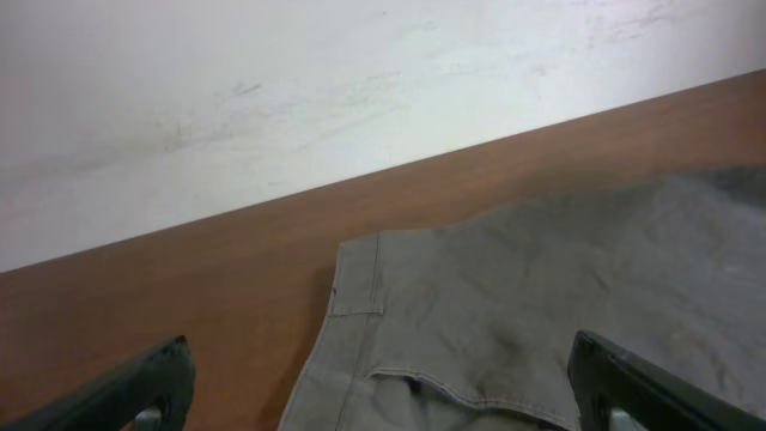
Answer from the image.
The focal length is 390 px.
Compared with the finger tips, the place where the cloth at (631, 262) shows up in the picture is higher.
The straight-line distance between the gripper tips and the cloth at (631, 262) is 0.34 metres.
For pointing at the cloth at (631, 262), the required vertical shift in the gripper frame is down.
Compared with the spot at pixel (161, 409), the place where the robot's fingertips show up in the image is higher.
